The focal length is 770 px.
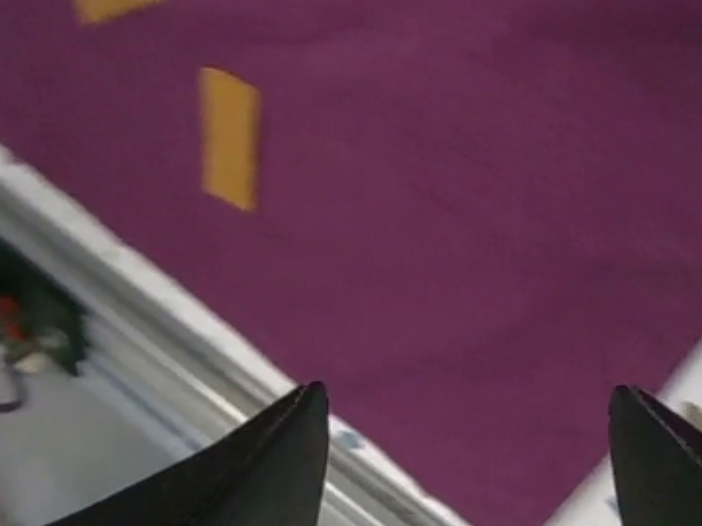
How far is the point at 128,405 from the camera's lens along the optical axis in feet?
1.695

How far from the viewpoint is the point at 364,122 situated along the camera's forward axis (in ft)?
0.881

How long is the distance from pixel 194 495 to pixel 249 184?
24.2 centimetres

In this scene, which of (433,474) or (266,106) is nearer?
(266,106)

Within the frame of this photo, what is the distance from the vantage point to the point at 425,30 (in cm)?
23.5

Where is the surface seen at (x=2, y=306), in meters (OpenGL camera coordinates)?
(-0.219, -0.028, -0.528)

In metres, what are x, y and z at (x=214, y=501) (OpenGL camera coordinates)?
(-0.015, -0.027, -0.090)

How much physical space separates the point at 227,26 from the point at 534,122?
0.125 meters

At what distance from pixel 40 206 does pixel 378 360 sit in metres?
0.240

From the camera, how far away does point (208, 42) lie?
300 millimetres

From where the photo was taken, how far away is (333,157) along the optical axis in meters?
0.287

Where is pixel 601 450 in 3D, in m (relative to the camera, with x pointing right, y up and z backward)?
(0.089, -0.067, -0.262)

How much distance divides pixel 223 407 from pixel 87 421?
0.587 ft

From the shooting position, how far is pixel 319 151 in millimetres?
290

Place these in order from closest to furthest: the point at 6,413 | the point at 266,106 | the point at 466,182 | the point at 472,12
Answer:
the point at 472,12, the point at 466,182, the point at 266,106, the point at 6,413

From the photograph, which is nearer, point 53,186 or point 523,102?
point 523,102

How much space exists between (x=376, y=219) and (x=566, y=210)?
0.080m

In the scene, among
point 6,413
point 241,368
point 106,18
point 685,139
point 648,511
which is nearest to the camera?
point 648,511

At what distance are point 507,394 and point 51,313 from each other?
0.327 m

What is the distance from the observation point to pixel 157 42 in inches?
12.59

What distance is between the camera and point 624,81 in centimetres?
19.9

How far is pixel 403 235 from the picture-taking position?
28.2 centimetres

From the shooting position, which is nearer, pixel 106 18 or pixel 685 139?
pixel 685 139
